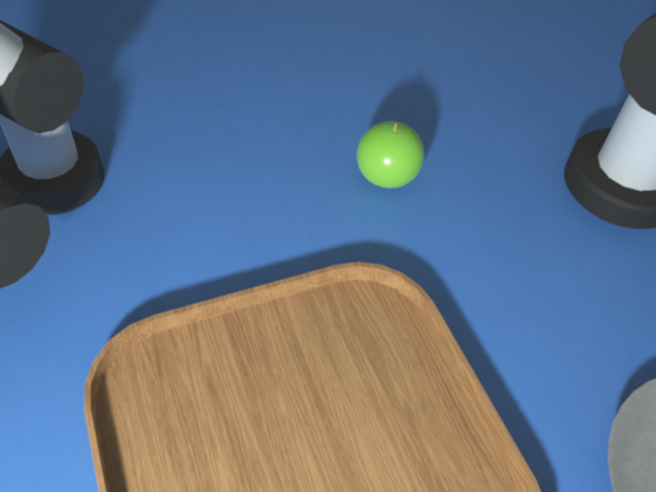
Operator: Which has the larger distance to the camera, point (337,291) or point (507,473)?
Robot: point (337,291)
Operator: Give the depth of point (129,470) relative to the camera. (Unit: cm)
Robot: 52.8
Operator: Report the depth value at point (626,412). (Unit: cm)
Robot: 56.4
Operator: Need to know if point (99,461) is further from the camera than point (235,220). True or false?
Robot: false
